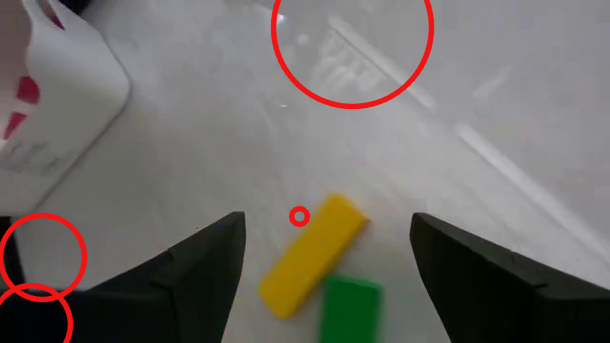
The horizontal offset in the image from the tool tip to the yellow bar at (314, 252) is 0.4 centimeters to the left.
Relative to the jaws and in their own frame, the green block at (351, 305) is 1.5 centimeters to the right, 6.9 centimeters down and 3.3 centimeters forward.
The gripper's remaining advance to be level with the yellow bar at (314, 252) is 5.4 centimeters.
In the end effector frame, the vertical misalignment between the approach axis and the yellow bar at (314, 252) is 5.0 centimeters down.
